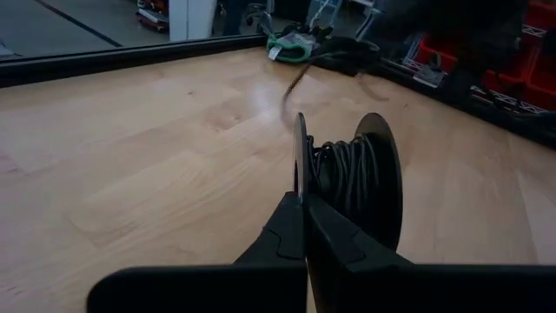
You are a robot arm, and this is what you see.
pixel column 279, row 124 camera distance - 0.327 metres
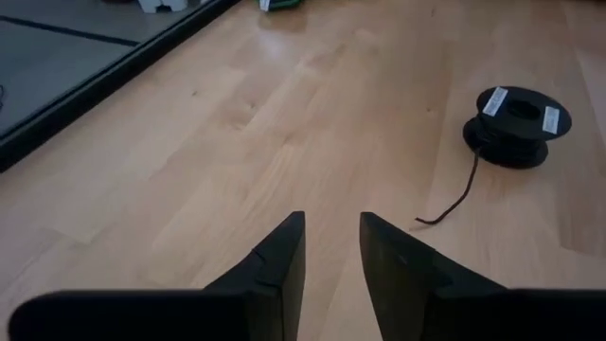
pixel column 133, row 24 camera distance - 2.360 metres
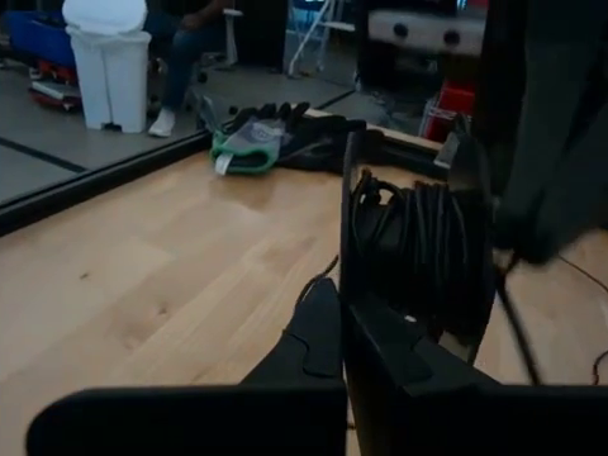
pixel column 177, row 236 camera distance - 0.366 metres
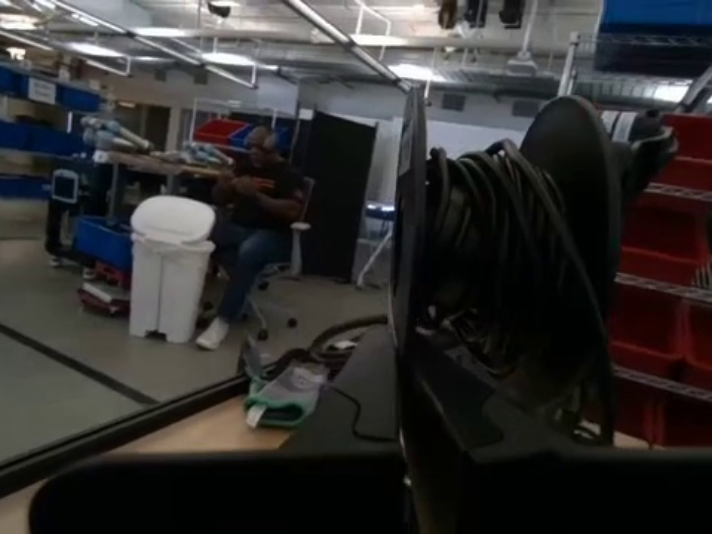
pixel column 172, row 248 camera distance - 2.640 metres
